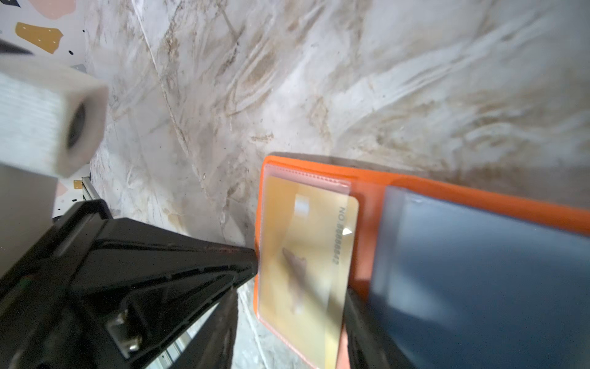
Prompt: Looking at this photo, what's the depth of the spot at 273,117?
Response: 4.6 inches

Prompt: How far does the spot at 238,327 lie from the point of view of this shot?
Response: 6.1 inches

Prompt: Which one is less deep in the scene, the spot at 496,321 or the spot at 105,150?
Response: the spot at 496,321

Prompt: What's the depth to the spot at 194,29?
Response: 6.2 inches

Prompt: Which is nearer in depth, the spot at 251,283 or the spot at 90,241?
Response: the spot at 90,241

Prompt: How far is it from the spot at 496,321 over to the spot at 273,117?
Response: 4.6 inches

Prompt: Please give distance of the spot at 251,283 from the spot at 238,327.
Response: 1.6 inches

